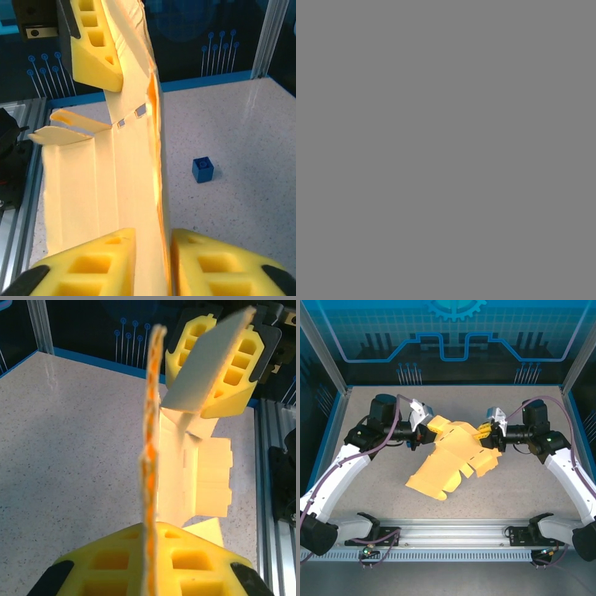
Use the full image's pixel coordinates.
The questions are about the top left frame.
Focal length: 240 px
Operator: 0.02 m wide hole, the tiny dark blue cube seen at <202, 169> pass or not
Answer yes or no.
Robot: no
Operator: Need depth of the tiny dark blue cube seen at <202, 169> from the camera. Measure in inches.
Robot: 18.3
